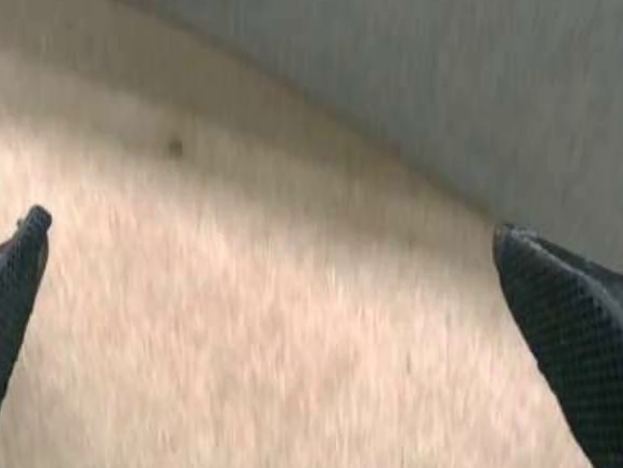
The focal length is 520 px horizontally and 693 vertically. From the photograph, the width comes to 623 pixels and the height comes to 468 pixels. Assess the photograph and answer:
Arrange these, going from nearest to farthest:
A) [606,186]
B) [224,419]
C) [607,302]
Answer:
[607,302] → [224,419] → [606,186]

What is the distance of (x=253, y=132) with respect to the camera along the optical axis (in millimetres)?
455

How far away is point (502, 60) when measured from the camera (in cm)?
39.4

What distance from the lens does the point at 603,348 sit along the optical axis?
97 mm

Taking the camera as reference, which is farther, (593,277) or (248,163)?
(248,163)

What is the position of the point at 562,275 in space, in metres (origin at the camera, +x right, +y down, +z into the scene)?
(0.047, 0.006, 0.108)

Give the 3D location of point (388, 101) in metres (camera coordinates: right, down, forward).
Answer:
(0.062, -0.084, 0.456)

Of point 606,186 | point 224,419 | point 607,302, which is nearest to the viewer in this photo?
point 607,302

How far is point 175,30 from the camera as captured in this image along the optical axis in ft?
1.714

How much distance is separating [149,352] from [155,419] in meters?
0.036

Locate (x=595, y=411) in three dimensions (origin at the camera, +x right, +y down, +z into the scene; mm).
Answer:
(50, 24, 101)

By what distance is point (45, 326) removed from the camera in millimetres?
305

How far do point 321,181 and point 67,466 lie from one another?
253mm

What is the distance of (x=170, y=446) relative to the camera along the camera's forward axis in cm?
27.7

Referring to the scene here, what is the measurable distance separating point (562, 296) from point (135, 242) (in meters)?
0.302

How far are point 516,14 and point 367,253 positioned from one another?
154 millimetres

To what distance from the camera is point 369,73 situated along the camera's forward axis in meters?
0.451

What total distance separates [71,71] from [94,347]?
24.0cm

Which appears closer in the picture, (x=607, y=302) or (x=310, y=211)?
(x=607, y=302)

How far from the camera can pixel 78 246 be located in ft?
1.129

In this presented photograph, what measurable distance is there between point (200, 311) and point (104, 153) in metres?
0.146

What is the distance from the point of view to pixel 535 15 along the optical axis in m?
0.370
